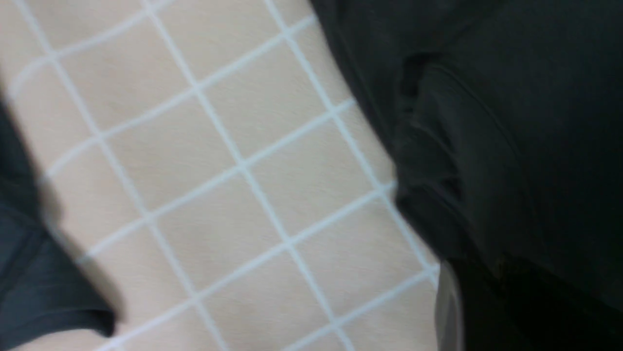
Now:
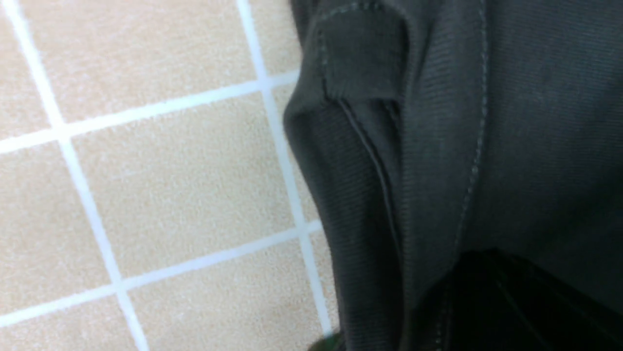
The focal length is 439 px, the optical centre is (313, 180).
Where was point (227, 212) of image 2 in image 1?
[380, 267]
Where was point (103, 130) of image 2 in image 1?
[306, 238]
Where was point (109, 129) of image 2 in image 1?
[309, 237]
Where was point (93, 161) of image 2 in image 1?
[304, 255]
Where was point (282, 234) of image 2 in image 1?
[416, 274]
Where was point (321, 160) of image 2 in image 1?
[425, 224]
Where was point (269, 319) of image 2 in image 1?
[424, 330]
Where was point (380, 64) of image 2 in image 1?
[443, 162]
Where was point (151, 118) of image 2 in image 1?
[327, 225]
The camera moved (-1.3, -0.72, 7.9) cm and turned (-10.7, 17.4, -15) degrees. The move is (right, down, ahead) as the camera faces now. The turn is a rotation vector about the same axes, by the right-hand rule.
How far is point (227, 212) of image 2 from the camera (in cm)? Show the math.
Match in image 1: (380, 267)
Lens distortion: small
Corrected for the turn = (380, 267) rotated by (10.7, -17.4, 15) degrees = (233, 181)
Disparity in y = 181 - 212 = -31 px
Pixels from centre = 181 - 180 = 1 px
Depth = (focal length × move down - pixels from centre × move ahead) / disparity = (439 × (-0.72) - 1 × 7.9) / (-31) = (-316.08 - 7.9) / (-31) = -323.98 / (-31) = 10.5 cm
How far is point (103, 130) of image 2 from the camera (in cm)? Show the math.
Match in image 1: (306, 238)
Lens distortion: small
Corrected for the turn = (306, 238) rotated by (10.7, -17.4, 15) degrees = (165, 135)
Disparity in x = 165 - 103 = 62 px
Pixels from centre = 165 - 313 = -148 px
Depth = (focal length × move right - pixels from centre × move ahead) / disparity = (439 × (-1.3) - (-148) × 7.9) / 62 = (-570.7 - (-1169.2)) / 62 = 598.5 / 62 = 9.7 cm
